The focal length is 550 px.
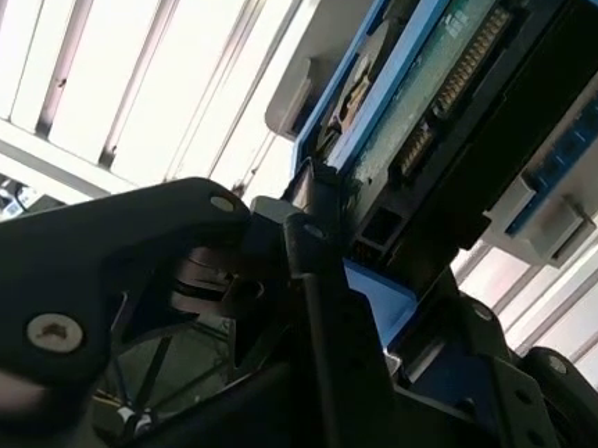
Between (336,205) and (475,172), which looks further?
(336,205)

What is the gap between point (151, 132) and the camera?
0.342m

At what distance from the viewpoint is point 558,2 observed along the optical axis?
0.324 feet

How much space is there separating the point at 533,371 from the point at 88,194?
31.8 cm

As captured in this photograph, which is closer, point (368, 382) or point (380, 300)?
point (368, 382)

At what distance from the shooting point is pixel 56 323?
7.0cm

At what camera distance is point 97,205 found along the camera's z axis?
94 millimetres

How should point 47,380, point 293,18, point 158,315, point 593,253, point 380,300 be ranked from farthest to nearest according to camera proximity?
point 593,253 → point 293,18 → point 380,300 → point 158,315 → point 47,380

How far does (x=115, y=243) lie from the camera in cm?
8.8

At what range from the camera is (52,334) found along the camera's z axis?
0.225 ft

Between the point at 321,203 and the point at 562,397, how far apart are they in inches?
2.80

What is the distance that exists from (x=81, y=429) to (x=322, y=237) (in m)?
0.062

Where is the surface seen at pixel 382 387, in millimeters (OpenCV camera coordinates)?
(12, 24, 79)

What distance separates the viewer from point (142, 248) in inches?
3.59

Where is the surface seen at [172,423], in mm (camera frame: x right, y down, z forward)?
(-16, 25, 68)

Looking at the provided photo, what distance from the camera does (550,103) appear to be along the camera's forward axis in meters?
0.106

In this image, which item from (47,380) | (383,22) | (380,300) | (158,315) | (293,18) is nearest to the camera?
(47,380)

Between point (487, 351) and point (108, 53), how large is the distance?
0.285m

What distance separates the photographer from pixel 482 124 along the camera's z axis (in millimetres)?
110

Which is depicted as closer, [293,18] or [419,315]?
[419,315]

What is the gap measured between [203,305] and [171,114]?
248 mm

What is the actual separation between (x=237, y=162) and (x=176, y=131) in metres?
0.041

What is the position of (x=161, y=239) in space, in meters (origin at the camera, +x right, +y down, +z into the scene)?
(-0.023, 0.003, 0.095)
